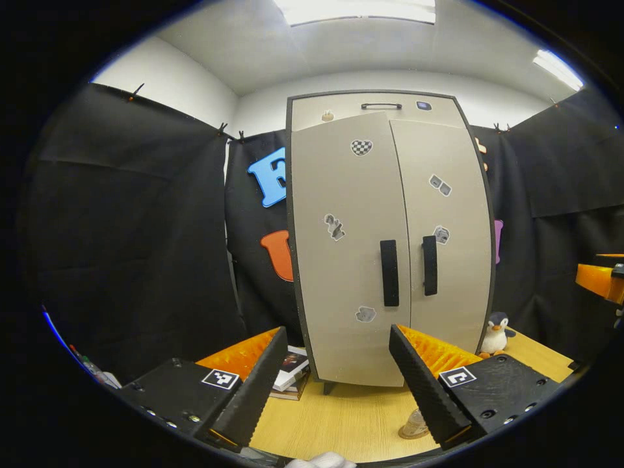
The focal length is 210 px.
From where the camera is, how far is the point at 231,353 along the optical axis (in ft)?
0.31

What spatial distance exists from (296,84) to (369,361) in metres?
2.23

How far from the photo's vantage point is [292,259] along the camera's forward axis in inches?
18.42

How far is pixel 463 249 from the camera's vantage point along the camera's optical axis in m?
0.37

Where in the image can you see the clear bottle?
(415, 424)

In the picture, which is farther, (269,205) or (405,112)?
(269,205)

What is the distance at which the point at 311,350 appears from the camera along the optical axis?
0.46 metres

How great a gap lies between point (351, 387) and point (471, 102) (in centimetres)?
232.4

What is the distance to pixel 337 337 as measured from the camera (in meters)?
0.43

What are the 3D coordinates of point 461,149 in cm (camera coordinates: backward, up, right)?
(-36.8, 23.8, 35.3)

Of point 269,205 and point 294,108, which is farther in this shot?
point 269,205

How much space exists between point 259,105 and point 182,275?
1.68 meters

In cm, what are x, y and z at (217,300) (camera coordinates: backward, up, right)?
(-94.6, -38.3, -49.8)

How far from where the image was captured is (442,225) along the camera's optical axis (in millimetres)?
377

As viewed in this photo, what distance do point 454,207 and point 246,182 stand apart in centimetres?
103.2

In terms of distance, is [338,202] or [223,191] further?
[223,191]

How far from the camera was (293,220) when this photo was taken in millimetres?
462

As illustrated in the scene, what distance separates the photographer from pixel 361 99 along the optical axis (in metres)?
0.46
